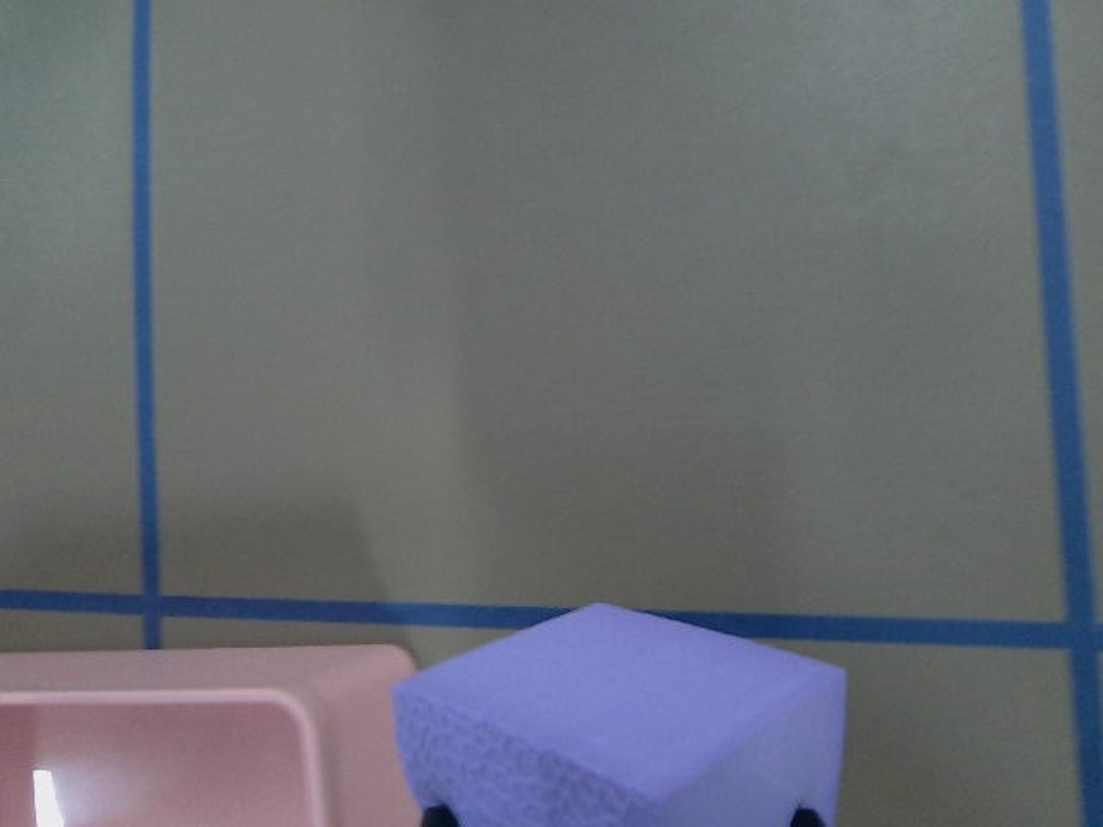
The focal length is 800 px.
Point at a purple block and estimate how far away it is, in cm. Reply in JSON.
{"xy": [607, 715], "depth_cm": 13.8}
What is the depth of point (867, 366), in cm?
30.6
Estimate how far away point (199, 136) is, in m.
0.39
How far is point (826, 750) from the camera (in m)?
0.17
